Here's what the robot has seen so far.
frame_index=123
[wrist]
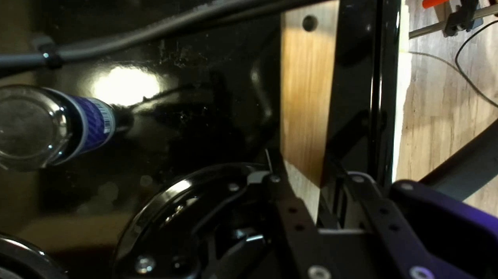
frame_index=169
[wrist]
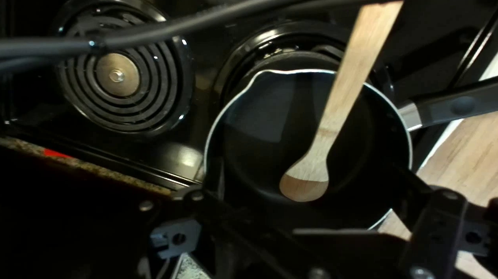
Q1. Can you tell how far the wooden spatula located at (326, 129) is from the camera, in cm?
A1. About 27.9 cm

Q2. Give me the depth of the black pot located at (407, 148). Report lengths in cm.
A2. About 28.7 cm

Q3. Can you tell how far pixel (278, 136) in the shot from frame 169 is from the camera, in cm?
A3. About 37.9 cm

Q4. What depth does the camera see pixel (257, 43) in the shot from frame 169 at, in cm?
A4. About 34.2 cm

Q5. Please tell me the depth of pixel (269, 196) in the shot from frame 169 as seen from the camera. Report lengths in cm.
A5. About 41.5 cm

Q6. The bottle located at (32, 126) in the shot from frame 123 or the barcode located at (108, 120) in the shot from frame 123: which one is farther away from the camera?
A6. The barcode

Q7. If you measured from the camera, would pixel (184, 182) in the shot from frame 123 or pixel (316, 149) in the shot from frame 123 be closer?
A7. Pixel (316, 149) in the shot from frame 123

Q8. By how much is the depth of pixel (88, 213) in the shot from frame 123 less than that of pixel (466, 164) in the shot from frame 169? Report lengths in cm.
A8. 14.6 cm

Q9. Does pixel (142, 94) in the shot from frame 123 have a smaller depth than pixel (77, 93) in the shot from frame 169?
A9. Yes

